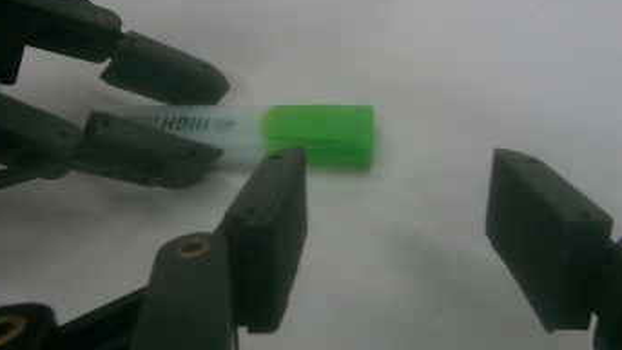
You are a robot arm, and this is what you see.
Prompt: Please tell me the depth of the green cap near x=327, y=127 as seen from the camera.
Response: 0.149m

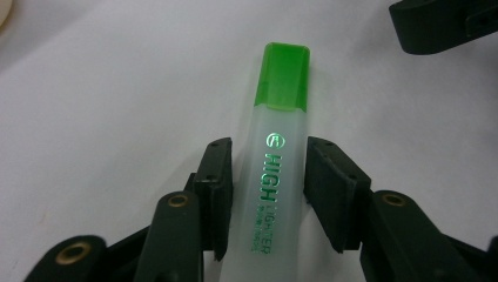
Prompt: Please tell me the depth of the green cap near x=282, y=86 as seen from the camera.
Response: 0.119m

